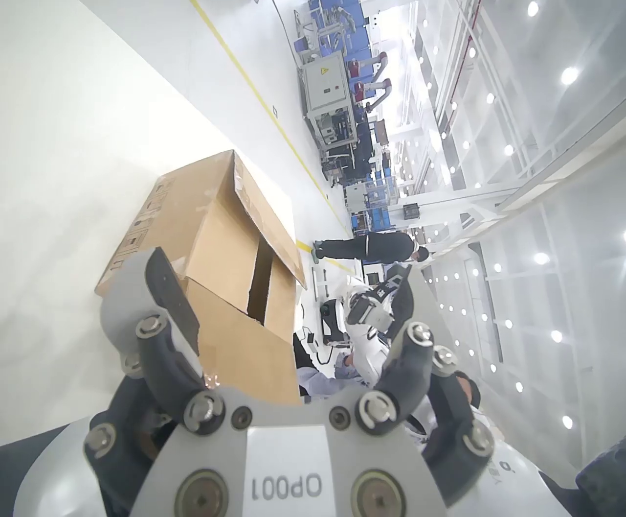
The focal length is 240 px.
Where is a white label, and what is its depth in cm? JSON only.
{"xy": [287, 478], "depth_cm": 4.8}
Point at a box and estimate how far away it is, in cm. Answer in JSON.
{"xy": [233, 257], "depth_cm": 32.8}
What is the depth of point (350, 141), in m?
5.002
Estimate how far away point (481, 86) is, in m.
5.122
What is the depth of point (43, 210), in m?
0.254
